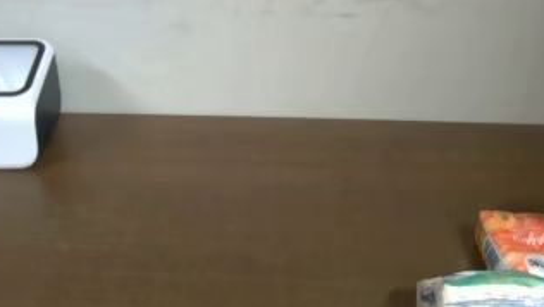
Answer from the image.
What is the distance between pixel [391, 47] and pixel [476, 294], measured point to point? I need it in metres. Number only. 0.347
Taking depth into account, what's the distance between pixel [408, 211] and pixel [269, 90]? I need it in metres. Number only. 0.226
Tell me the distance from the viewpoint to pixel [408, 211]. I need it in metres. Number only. 0.464
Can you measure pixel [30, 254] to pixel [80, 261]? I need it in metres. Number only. 0.040
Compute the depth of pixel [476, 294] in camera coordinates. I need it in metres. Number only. 0.306
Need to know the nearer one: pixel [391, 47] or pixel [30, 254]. pixel [30, 254]
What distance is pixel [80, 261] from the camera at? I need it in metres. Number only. 0.390
